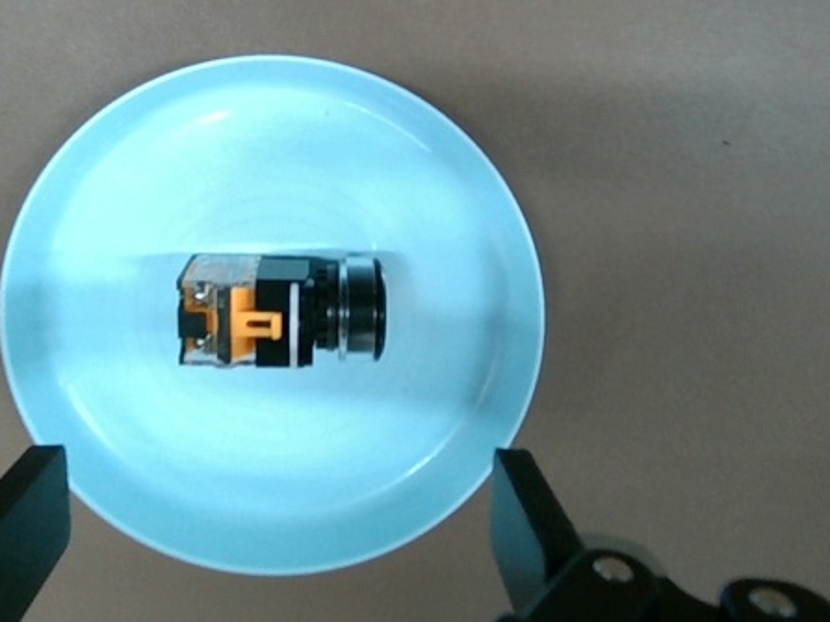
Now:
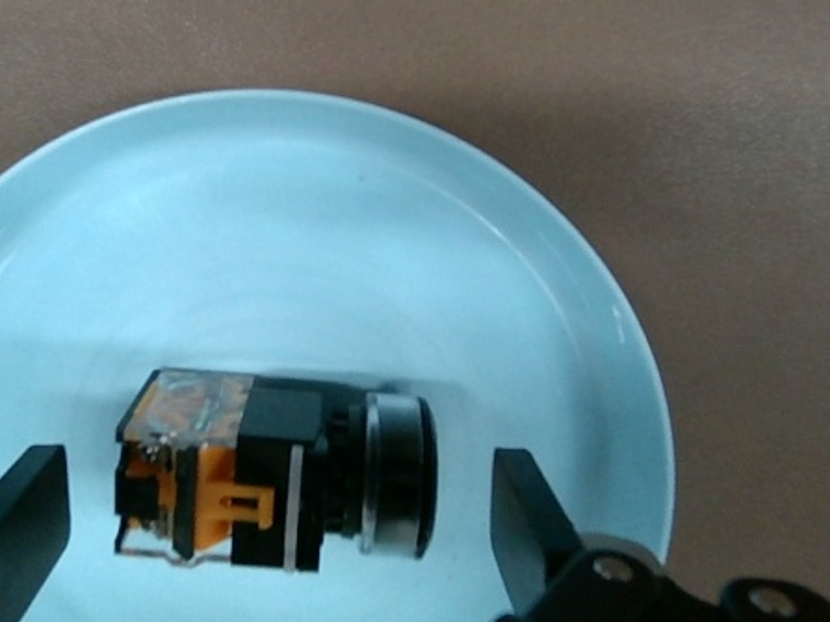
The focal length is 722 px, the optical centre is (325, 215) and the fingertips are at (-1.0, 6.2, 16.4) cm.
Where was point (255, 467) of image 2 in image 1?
[268, 299]
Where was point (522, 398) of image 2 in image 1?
[448, 264]
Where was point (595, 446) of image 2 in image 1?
[495, 290]
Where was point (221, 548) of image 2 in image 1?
[249, 357]
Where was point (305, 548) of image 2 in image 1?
[303, 350]
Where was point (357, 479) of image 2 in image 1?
[334, 311]
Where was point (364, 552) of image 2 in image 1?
[341, 359]
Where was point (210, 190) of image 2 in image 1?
[224, 127]
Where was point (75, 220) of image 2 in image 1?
[134, 153]
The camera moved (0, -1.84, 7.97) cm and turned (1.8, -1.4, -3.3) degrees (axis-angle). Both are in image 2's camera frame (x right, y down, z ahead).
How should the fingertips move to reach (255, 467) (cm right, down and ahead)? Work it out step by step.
Match in image 1: (268, 299)
Lens distortion: small
Corrected for the turn = (268, 299) rotated by (-1.8, 1.4, 3.3) degrees = (280, 319)
Shift in y = 319 - 467 = -148 px
Pixels from centre = 319 - 215 = 104 px
Depth = (focal length * move down - pixels from centre * move ahead) / shift = (722 * (-1.84) - 104 * 7.97) / (-148) = (-1328.48 - 828.88) / (-148) = -2157.36 / (-148) = 14.6 cm
Right of the camera = (x - centre x) * depth / focal length = (255 - 325) * 14.6 / 722 = -1.4 cm
Down from the camera = (y - centre y) * depth / focal length = (467 - 215) * 14.6 / 722 = 5.1 cm
Offset = (right, down, depth) - fingertips = (-1.4, 5.1, 14.6) - (-1.0, 6.2, 16.4) = (-0.4, -1.1, -1.8) cm
Between the fingers? maybe
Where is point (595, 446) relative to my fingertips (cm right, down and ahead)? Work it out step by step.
Match in image 1: (495, 290)
Lens distortion: small
Corrected for the turn = (495, 290) rotated by (-1.8, 1.4, 3.3) degrees = (509, 324)
Shift in y = 324 - 446 = -122 px
Pixels from centre = 324 - 215 = 109 px
Depth = (focal length * move down - pixels from centre * move ahead) / shift = (722 * (-1.84) - 109 * 7.97) / (-122) = (-1328.48 - 868.73) / (-122) = -2197.21 / (-122) = 18.0 cm
Right of the camera = (x - centre x) * depth / focal length = (595 - 325) * 18.0 / 722 = 6.7 cm
Down from the camera = (y - centre y) * depth / focal length = (446 - 215) * 18.0 / 722 = 5.8 cm
Offset = (right, down, depth) - fingertips = (6.7, 5.8, 18.0) - (-1.0, 6.2, 16.4) = (7.7, -0.4, 1.6) cm
Between the fingers? no
